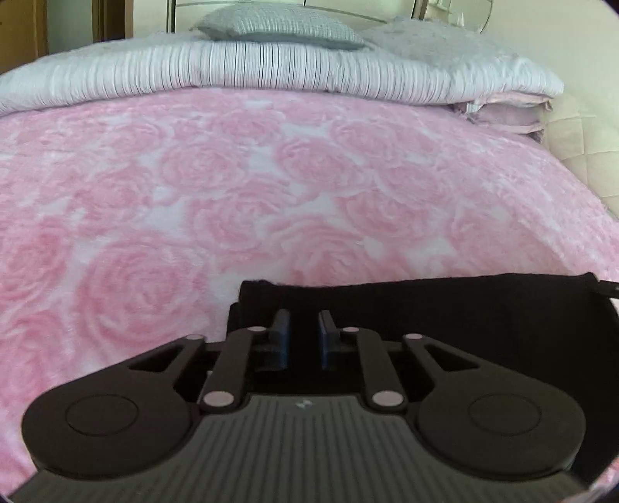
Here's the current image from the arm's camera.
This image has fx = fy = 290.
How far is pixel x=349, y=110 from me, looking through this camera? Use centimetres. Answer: 54.5 centimetres
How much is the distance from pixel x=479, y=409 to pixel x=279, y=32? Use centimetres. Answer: 74.0 centimetres
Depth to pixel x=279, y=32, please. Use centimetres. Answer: 54.1 centimetres
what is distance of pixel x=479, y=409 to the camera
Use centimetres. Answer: 4.9 centimetres
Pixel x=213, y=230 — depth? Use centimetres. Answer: 26.5 centimetres
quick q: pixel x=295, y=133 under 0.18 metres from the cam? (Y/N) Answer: N
